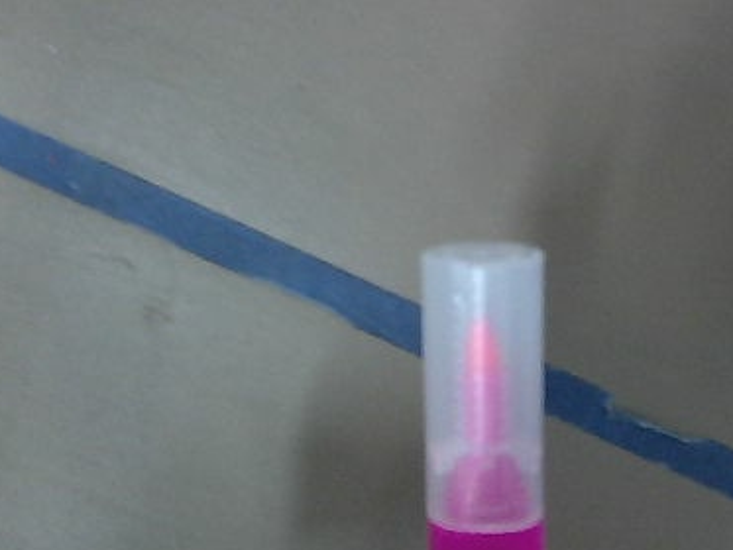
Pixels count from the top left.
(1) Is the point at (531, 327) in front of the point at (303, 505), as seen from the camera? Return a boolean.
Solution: true
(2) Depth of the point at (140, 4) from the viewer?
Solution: about 18.3 cm
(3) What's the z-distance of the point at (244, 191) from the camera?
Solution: about 18.8 cm
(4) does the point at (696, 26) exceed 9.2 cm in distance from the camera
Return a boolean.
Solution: true
